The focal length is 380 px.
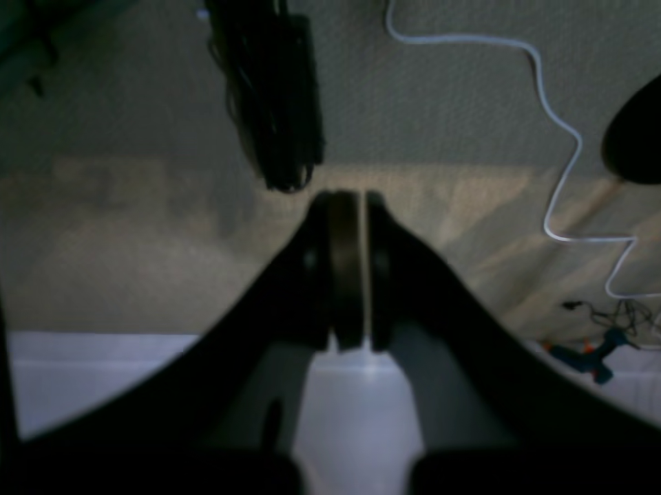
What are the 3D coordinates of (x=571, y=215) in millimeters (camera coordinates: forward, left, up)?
(747, -504, 67)

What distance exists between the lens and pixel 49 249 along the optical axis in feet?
2.975

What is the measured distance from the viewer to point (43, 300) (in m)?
1.046

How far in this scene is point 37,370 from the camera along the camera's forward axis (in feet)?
3.706

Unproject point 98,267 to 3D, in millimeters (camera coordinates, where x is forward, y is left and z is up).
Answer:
(943, 548, -47)

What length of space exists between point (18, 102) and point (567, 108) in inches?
35.62

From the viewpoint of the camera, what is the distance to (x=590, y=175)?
2.221ft

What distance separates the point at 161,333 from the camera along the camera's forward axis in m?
1.146

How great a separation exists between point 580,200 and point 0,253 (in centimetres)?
128.3

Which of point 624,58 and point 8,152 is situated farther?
point 8,152

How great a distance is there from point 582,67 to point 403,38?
0.282m

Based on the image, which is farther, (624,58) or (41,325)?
(41,325)

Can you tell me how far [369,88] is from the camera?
0.592 metres

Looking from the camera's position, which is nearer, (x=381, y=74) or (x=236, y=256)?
(x=381, y=74)

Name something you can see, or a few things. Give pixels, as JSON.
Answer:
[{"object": "pale cable", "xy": [578, 140]}]

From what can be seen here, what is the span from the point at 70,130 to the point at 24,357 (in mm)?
806

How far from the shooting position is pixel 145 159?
2.368 ft

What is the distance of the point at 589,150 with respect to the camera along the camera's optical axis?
64.0 cm
